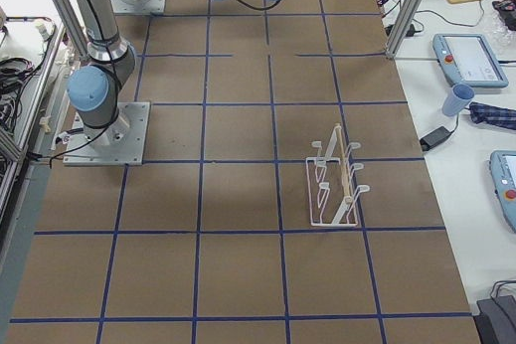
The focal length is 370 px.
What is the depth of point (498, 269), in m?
1.08
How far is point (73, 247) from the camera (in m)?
1.04
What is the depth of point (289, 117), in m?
1.27
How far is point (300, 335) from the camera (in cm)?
92.5
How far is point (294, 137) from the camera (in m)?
1.23
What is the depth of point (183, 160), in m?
1.19
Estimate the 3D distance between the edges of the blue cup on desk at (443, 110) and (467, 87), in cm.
11.1
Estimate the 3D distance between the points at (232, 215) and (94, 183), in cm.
44.3
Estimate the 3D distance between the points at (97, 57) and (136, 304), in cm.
70.2
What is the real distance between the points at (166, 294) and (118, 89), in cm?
61.3
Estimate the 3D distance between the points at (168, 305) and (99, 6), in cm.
78.8
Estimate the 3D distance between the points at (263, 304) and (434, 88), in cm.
108.6
